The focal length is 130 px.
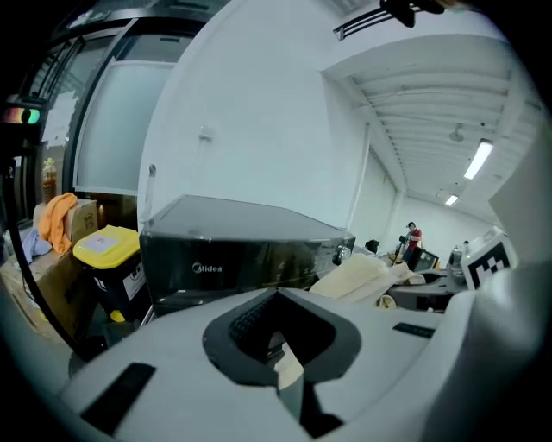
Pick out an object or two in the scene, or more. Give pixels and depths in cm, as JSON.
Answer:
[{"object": "machine", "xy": [241, 249], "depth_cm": 20.2}]

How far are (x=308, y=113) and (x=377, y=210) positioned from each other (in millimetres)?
2936

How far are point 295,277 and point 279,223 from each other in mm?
157

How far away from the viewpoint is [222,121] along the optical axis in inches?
27.31

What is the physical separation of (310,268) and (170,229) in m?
0.30

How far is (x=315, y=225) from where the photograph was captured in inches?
17.83

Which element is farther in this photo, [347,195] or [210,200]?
[347,195]

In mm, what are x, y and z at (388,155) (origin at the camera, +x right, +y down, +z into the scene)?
(2458, -1475, 2087)

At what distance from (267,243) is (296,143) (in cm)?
108.9

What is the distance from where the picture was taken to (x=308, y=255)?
28.2cm

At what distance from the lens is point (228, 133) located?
0.74 m

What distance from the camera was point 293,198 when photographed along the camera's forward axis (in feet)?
3.85

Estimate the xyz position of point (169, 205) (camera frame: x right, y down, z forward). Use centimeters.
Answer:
(-28.1, -4.9, 29.2)

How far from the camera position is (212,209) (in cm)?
36.4

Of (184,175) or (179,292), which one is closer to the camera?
(179,292)

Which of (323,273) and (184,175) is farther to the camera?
(184,175)

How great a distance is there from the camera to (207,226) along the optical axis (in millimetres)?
219

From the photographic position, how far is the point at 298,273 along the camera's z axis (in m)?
0.28
